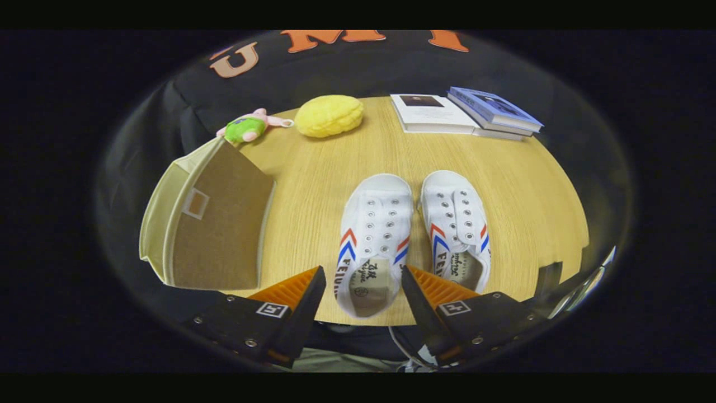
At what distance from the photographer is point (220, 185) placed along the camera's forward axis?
184 mm

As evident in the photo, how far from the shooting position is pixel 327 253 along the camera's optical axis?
26.3 centimetres

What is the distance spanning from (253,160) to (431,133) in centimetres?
45.7

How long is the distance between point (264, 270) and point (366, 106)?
52.2 centimetres

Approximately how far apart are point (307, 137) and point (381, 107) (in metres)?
0.226

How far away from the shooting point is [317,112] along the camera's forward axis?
311 millimetres

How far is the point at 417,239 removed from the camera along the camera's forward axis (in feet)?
0.805

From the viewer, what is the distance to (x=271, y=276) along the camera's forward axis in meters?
0.253

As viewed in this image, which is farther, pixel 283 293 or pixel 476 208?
pixel 476 208

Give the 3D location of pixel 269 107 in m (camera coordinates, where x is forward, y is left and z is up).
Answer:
(0.607, 0.412, 0.507)

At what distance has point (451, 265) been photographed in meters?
0.175

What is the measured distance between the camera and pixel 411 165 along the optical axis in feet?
1.063

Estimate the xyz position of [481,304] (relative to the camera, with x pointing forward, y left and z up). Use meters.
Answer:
(0.067, -0.061, -0.057)

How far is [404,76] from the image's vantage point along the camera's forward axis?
470 millimetres

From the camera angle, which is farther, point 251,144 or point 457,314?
point 251,144

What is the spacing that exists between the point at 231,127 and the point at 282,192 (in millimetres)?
318

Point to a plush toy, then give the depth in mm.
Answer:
(246, 128), 383 mm

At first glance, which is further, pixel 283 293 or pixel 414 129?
pixel 414 129
